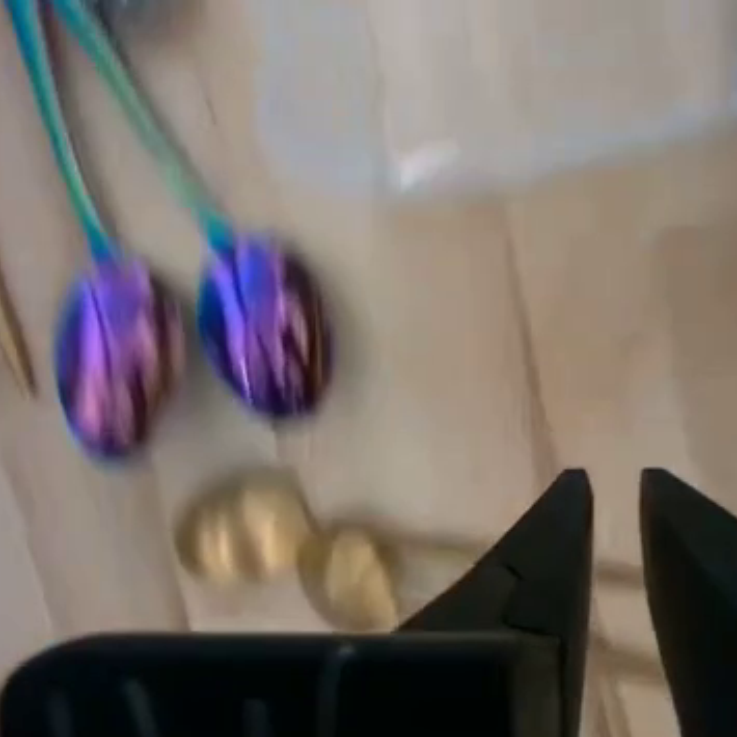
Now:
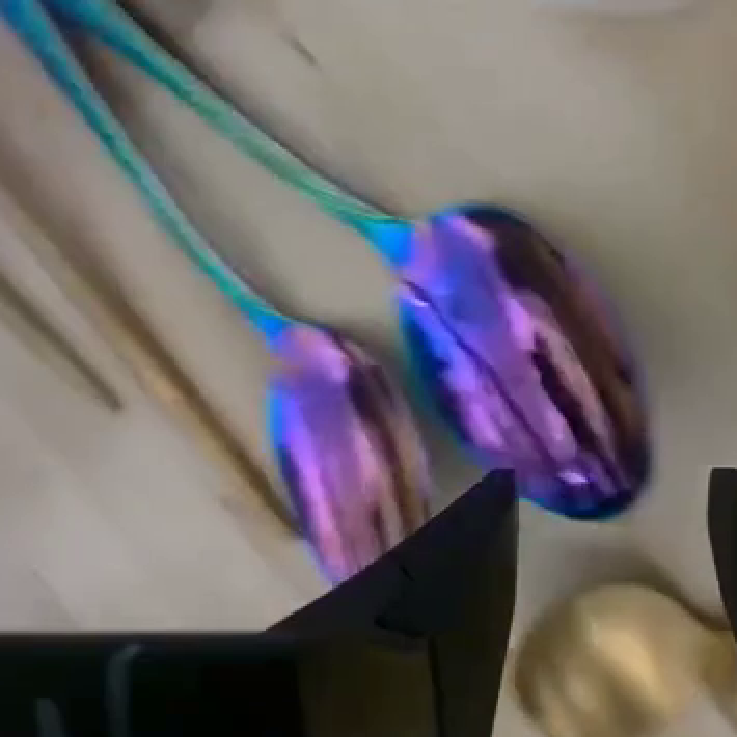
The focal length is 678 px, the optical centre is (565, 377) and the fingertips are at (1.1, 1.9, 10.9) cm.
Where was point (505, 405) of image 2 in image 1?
[258, 349]
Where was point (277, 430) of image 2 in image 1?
[71, 312]
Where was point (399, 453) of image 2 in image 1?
[165, 351]
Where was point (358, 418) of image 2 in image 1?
[148, 320]
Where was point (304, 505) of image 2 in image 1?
[77, 371]
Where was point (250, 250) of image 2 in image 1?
[106, 189]
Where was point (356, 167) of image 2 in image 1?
[212, 179]
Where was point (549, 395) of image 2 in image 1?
[283, 351]
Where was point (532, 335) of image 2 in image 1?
[286, 317]
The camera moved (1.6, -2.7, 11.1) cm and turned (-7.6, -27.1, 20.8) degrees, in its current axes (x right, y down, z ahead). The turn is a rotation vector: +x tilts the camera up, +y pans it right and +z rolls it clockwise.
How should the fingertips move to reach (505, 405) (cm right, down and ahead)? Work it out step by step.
Same point in image 1: (258, 349)
Lens distortion: small
Corrected for the turn = (258, 349) rotated by (7.6, 27.1, -20.8) degrees = (584, 312)
Disparity in y = 312 − 405 = -93 px
Pixels from centre = 312 − 377 = -65 px
Depth = (focal length × move down − pixels from centre × move ahead) ÷ disparity = (678 × (-2.7) − (-65) × 11.1) ÷ (-93) = (-1830.6 − (-721.5)) ÷ (-93) = -1109.1 ÷ (-93) = 11.9 cm
Right of the camera = (x − centre x) × depth ÷ focal length = (505 − 565) × 11.9 ÷ 678 = -1.1 cm
Down from the camera = (y − centre y) × depth ÷ focal length = (405 − 377) × 11.9 ÷ 678 = 0.5 cm
Offset = (right, down, depth) − fingertips = (-1.1, 0.5, 11.9) − (1.1, 1.9, 10.9) = (-2.2, -1.4, 1.0) cm
If I closed now, would that point be between the fingertips? maybe
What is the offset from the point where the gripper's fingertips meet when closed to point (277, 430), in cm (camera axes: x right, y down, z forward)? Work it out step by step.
Same point in image 1: (71, 312)
Lens distortion: small
Corrected for the turn = (71, 312) rotated by (7.6, 27.1, -20.8) degrees = (444, 338)
Disparity in x = 444 − 277 = 167 px
Pixels from centre = 444 − 565 = -121 px
Depth = (focal length × move right − pixels from centre × move ahead) ÷ disparity = (678 × 1.6 − (-121) × 11.1) ÷ 167 = (1084.8 − (-1343.1)) ÷ 167 = 2427.9 ÷ 167 = 14.5 cm
Right of the camera = (x − centre x) × depth ÷ focal length = (277 − 565) × 14.5 ÷ 678 = -6.2 cm
Down from the camera = (y − centre y) × depth ÷ focal length = (430 − 377) × 14.5 ÷ 678 = 1.1 cm
Offset = (right, down, depth) − fingertips = (-6.2, 1.1, 14.5) − (1.1, 1.9, 10.9) = (-7.3, -0.8, 3.6) cm
If I closed now, would that point be between the fingertips? no
